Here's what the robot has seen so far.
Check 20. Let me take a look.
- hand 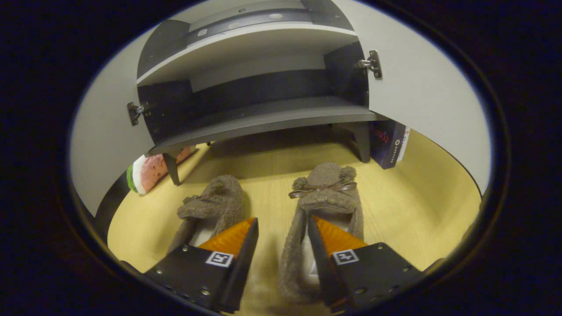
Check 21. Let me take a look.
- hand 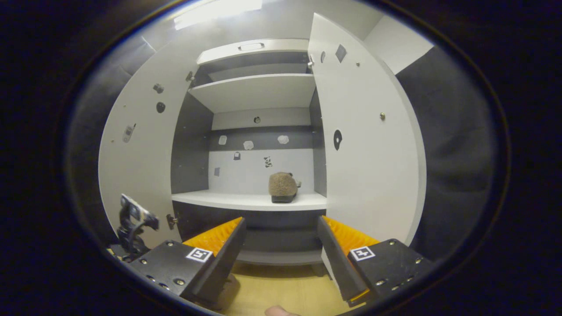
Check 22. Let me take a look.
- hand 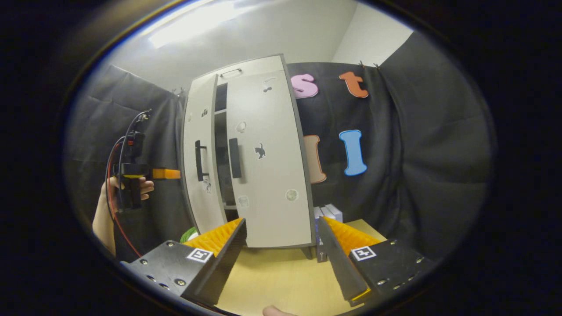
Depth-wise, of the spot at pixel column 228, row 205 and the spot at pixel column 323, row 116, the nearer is the spot at pixel column 228, row 205.
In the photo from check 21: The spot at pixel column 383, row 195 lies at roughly 4.5 in from the camera.
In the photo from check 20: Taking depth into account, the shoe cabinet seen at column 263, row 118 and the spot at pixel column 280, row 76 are 10.2 in apart.
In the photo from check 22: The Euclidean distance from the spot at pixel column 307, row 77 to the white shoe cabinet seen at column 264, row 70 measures 17.0 in.
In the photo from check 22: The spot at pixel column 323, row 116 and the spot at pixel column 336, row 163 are 13.2 in apart.
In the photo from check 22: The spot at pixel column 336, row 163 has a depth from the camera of 31.7 in.
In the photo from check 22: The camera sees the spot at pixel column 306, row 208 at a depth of 17.7 in.
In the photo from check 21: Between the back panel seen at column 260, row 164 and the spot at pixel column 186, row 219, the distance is 15.8 in.
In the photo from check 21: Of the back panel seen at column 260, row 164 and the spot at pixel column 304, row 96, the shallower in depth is the spot at pixel column 304, row 96.
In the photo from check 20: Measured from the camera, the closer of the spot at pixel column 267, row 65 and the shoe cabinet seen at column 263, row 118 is the shoe cabinet seen at column 263, row 118.
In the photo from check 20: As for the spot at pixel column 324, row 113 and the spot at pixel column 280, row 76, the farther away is the spot at pixel column 280, row 76.
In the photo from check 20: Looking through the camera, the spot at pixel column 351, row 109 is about 8.6 in away.
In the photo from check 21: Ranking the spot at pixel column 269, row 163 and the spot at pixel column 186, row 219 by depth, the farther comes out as the spot at pixel column 269, row 163.
